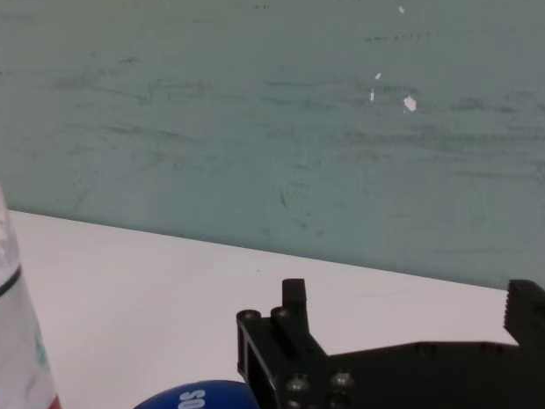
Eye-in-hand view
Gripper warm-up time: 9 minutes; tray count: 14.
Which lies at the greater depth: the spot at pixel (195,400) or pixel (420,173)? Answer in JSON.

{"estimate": "pixel (420,173)"}

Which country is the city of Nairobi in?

Nairobi is in Kenya.

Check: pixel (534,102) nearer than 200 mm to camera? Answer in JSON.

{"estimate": false}

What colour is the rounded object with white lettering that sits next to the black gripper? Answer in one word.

Blue

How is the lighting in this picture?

The lighting is fairly even and soft, with no harsh glare.

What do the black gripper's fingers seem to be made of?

They seem to be made of black plastic, with metal screws.

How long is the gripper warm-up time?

9 minutes

